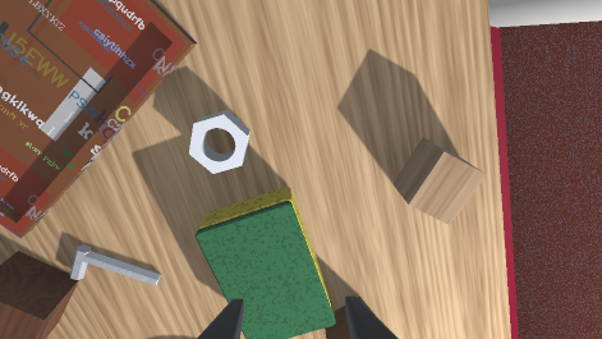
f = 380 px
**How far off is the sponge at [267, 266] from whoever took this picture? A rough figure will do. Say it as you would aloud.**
twenty-four centimetres

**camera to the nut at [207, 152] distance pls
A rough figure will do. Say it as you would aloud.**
twenty-three centimetres

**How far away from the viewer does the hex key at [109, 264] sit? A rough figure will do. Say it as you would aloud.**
twenty-six centimetres

